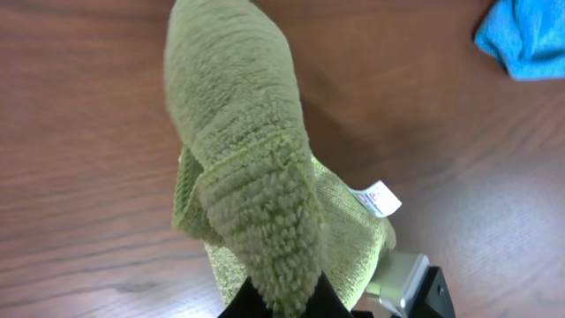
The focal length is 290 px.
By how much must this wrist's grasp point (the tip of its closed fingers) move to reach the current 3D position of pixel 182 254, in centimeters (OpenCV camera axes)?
(-8.4, 4.5, 14.2)

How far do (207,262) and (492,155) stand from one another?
340 millimetres

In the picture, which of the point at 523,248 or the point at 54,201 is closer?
the point at 54,201

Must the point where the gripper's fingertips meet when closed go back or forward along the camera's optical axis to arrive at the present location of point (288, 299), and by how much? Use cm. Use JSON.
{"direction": "back", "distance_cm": 3.1}

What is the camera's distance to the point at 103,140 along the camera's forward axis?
0.218 m

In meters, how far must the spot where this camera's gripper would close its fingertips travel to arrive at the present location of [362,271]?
0.070

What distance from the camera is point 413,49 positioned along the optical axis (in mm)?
303

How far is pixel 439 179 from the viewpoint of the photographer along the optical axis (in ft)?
1.037

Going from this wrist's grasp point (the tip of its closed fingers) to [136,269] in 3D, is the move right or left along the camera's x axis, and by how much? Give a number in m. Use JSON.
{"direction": "left", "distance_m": 0.118}

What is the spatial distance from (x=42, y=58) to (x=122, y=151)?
8.4 centimetres

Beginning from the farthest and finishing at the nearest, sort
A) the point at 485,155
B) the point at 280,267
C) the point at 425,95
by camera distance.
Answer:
the point at 485,155, the point at 425,95, the point at 280,267

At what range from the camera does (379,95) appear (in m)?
0.291

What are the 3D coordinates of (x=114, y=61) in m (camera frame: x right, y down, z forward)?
(-0.132, -0.076, 0.219)

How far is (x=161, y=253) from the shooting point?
0.232 meters

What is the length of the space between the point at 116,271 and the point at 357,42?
294 millimetres

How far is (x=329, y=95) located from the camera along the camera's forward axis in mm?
274

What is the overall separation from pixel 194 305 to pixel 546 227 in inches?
17.21

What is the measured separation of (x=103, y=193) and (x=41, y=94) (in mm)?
83

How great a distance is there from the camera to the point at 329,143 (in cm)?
27.5

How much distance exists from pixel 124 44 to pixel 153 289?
19.6 centimetres

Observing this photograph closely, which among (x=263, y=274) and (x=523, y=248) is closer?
(x=263, y=274)

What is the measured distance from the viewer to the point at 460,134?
1.062ft

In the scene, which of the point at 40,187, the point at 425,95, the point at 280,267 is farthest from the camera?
the point at 425,95

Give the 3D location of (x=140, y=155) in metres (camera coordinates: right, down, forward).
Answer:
(-0.114, -0.004, 0.226)

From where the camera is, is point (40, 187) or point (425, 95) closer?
point (40, 187)

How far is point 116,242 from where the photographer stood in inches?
8.75

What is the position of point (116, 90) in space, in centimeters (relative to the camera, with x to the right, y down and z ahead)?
(-13.0, -5.3, 22.0)
